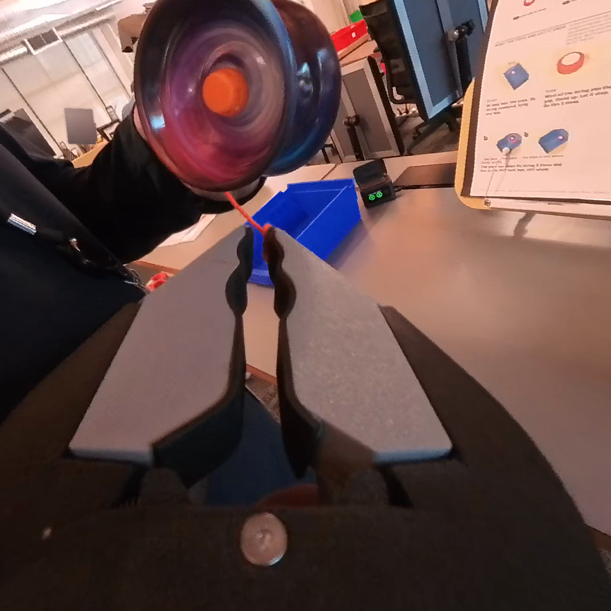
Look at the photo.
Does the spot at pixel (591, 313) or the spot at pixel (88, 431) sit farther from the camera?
the spot at pixel (591, 313)
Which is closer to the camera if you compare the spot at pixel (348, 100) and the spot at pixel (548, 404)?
the spot at pixel (548, 404)
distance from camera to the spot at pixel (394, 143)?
121.5 cm
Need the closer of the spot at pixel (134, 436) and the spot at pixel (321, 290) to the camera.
the spot at pixel (134, 436)
